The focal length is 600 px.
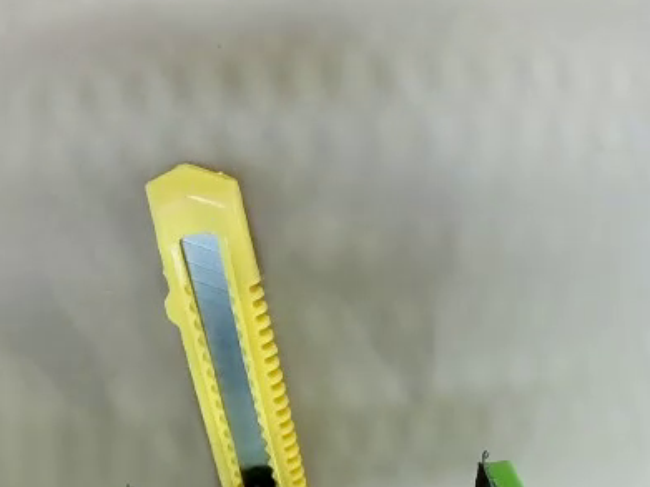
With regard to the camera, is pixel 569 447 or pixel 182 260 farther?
pixel 569 447

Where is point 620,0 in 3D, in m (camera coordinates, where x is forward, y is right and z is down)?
(0.149, 0.084, -0.071)

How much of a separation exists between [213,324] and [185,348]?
0.010 m

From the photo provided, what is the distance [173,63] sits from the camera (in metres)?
0.145

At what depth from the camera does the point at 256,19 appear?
14.4 cm

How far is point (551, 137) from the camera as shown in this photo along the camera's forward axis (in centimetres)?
15.7

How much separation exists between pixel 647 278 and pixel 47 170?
17.8cm

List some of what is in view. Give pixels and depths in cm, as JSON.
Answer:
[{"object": "knife", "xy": [240, 403], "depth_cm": 15.9}]

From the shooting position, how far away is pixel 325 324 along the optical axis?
0.539ft

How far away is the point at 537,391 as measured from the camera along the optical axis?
17.5 cm

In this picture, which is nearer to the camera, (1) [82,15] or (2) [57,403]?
(1) [82,15]

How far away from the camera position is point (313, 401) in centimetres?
16.9

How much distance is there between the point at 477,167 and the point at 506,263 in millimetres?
28

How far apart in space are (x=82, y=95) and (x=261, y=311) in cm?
7.4

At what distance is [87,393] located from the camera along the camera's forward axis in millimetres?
164

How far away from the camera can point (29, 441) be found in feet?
0.546

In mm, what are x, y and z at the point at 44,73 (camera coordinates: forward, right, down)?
(142, -72, -47)
